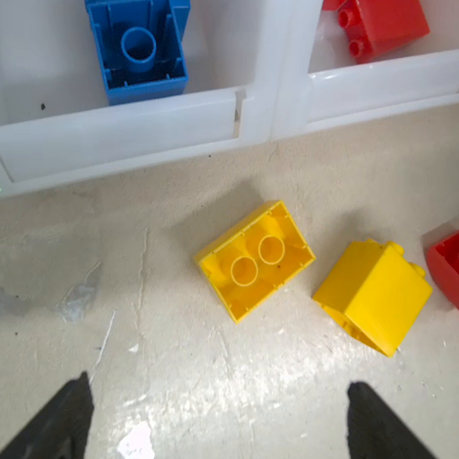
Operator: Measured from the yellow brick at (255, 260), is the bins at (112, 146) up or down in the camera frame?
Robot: up
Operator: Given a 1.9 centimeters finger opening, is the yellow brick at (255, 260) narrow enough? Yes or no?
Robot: No.
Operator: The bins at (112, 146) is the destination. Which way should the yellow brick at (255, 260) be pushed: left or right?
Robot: left
